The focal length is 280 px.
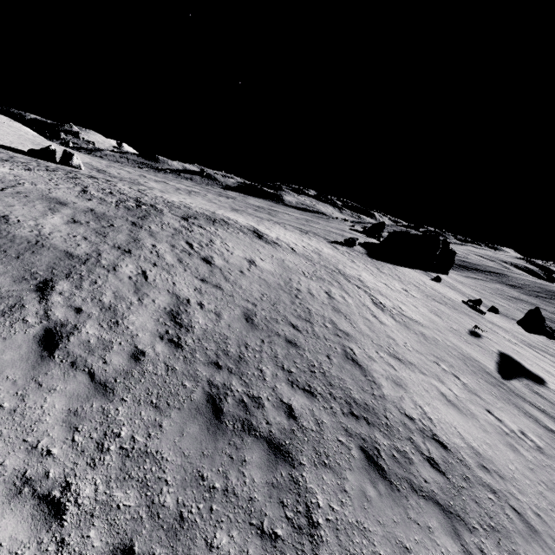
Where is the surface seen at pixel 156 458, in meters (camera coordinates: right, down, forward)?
(-2.30, 3.43, 5.27)

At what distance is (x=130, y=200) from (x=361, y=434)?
21771 millimetres

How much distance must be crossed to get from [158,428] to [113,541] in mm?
1835

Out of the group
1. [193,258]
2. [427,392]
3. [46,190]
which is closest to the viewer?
[427,392]

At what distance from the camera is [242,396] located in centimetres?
716

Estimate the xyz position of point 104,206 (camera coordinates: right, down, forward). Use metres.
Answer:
(-10.69, -4.37, 17.14)

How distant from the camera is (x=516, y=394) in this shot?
47.9 ft

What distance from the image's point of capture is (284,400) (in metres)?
7.50

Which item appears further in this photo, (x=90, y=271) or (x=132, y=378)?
(x=90, y=271)

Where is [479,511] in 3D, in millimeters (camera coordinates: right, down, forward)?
(4826, 5570, 6613)

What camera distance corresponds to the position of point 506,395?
1387cm

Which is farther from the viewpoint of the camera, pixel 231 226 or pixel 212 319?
pixel 231 226

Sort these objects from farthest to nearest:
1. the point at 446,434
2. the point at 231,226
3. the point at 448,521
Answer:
1. the point at 231,226
2. the point at 446,434
3. the point at 448,521

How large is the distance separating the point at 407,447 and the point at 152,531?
251 inches

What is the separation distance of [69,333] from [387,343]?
12.2 m

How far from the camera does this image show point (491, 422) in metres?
10.4

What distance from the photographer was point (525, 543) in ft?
20.7

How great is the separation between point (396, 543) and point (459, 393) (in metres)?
8.30

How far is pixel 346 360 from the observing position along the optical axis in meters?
10.2

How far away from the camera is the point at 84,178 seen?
25766mm

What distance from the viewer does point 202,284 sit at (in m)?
11.6

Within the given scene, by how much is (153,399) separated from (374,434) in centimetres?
577

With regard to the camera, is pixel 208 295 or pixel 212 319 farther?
pixel 208 295
